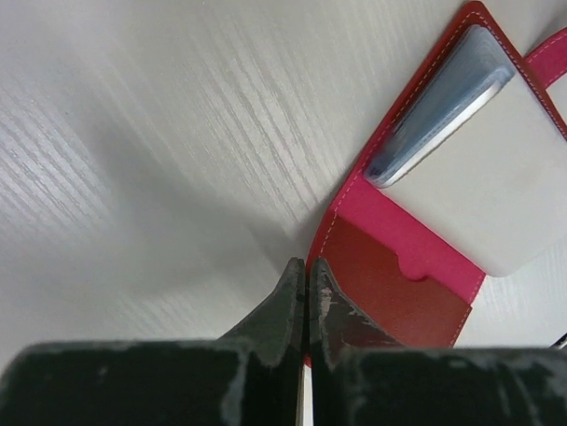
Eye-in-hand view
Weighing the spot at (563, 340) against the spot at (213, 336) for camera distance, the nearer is the spot at (213, 336).
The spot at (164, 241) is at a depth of 142 millimeters.
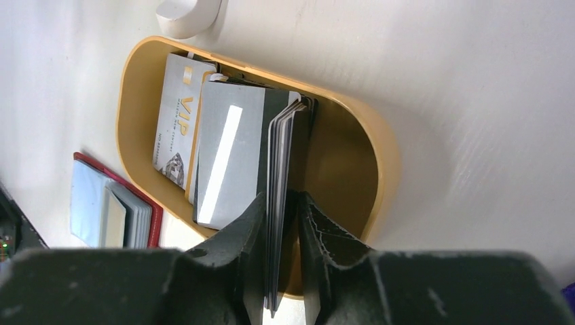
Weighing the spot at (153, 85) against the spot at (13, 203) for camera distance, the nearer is the spot at (153, 85).
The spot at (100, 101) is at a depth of 307 millimeters.
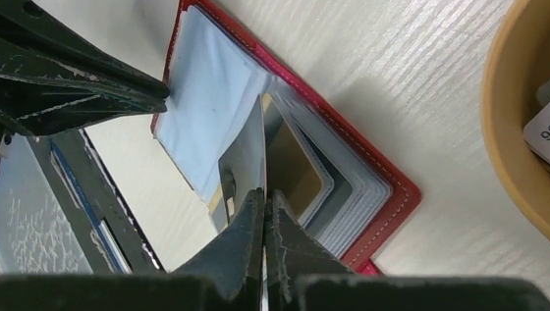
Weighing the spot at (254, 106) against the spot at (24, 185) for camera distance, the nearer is the spot at (254, 106).
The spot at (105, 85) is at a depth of 219 millimeters.
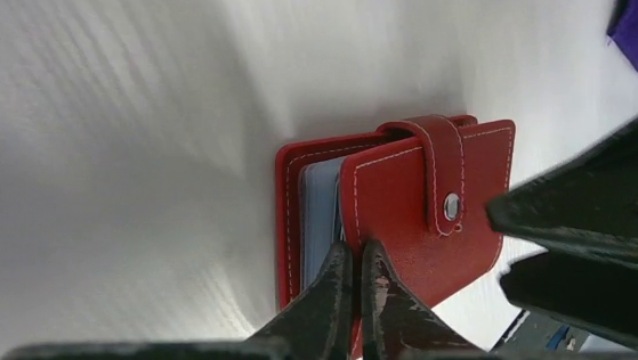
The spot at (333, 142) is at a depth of 153 millimeters.
